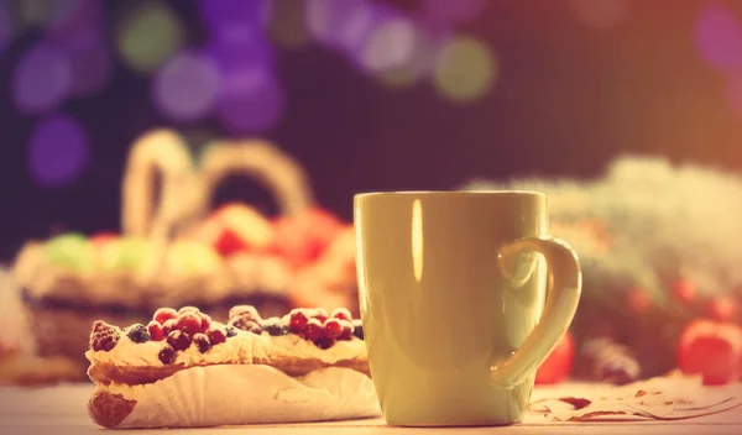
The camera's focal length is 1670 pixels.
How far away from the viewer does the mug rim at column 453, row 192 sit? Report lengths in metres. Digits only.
0.752
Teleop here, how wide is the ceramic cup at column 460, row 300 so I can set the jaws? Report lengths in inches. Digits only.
4.1
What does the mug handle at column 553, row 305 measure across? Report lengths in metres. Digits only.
0.036
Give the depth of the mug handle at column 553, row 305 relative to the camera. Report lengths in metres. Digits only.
0.735
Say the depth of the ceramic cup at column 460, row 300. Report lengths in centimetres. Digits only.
75.1
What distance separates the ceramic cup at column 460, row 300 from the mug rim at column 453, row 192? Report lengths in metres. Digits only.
0.049
